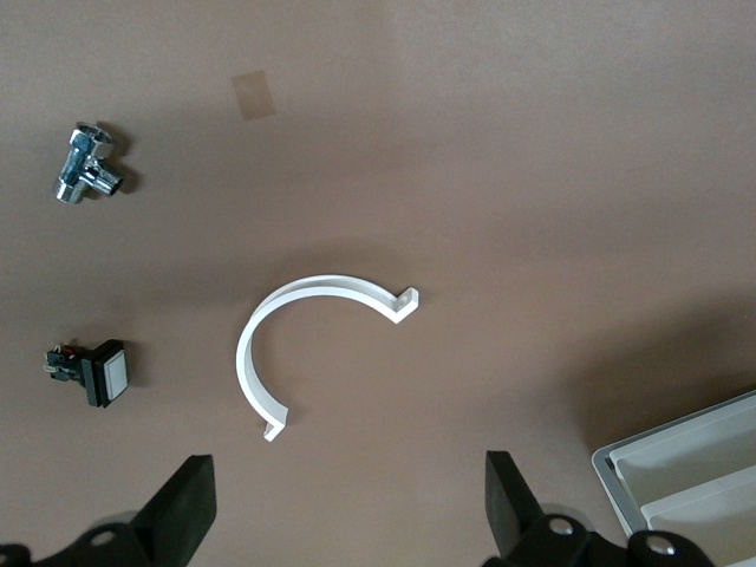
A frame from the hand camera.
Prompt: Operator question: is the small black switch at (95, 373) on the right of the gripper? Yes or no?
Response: no

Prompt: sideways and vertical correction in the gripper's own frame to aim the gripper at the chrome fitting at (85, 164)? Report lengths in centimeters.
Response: It's 19.9cm left and 13.6cm up.

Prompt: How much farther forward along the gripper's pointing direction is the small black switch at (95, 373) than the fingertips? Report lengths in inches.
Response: About 8.3in.

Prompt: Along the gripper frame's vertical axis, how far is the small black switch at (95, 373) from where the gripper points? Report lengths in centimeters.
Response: Go 2.7cm down.

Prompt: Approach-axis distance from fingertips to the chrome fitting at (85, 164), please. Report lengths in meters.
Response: 0.169m.

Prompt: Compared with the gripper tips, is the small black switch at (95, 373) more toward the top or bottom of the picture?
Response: The small black switch at (95, 373) is closer to the top edge than the gripper tips.

